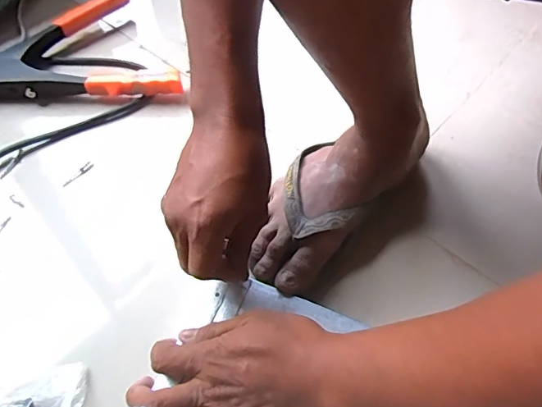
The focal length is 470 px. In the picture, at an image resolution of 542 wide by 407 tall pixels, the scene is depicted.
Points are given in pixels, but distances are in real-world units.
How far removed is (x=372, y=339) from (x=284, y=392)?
8.4cm

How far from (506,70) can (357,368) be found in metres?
0.52

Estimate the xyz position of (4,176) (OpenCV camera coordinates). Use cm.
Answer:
(-26.6, -2.7, 51.1)

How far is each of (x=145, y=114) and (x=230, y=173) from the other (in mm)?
267

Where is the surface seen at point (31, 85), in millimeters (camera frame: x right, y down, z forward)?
(-264, -132, 565)

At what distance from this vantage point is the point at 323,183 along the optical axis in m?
0.43

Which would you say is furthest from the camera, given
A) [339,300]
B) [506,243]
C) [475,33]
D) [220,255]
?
[475,33]

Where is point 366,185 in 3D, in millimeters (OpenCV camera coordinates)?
(89, -16, 419)

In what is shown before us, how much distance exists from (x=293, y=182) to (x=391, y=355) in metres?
0.21

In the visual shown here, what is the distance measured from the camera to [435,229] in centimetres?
47.1

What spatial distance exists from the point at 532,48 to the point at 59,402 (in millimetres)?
714

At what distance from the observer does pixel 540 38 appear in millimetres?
658

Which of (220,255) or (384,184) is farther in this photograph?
(384,184)

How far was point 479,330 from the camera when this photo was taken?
219 mm

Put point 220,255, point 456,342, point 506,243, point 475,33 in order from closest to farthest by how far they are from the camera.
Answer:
point 456,342
point 220,255
point 506,243
point 475,33

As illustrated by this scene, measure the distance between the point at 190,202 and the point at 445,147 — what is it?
12.98 inches

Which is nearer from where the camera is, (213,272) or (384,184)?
(213,272)

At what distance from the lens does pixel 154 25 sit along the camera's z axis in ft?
2.28

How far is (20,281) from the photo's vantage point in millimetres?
538

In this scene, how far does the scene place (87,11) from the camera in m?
0.63

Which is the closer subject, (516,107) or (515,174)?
(515,174)

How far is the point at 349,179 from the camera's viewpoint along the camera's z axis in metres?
0.41

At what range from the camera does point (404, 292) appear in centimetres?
43.4
